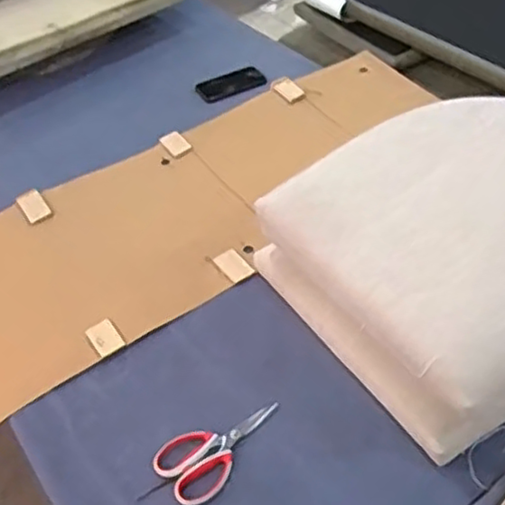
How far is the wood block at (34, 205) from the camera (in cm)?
127.9
